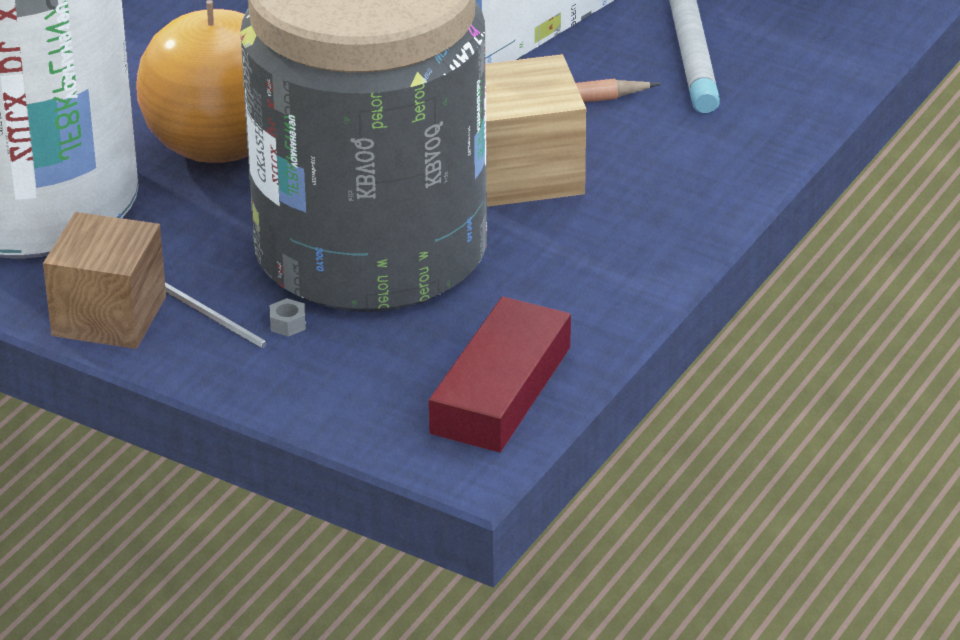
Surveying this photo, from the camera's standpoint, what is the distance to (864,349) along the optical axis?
236.7 cm

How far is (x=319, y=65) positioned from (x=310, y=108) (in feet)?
0.06

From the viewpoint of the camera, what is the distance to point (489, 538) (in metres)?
1.08

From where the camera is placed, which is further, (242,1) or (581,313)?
(242,1)

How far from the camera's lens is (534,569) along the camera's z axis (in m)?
2.17

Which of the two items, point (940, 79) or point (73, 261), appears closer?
point (73, 261)

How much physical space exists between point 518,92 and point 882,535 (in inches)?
41.11

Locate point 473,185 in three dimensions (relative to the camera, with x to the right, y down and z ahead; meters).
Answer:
(-0.002, -0.050, 1.159)

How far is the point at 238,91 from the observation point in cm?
121.4

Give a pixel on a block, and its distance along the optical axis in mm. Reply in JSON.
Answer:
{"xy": [105, 280], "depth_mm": 1138}

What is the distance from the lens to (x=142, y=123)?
1274mm

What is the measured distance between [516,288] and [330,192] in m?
0.09

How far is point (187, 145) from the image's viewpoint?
4.024 feet

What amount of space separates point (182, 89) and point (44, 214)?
0.08 metres

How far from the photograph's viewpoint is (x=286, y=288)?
1.17 meters

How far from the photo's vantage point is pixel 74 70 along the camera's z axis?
1.15 metres

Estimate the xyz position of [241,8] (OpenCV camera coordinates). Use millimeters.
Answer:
(-102, -133, 1344)

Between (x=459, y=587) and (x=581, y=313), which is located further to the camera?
(x=459, y=587)
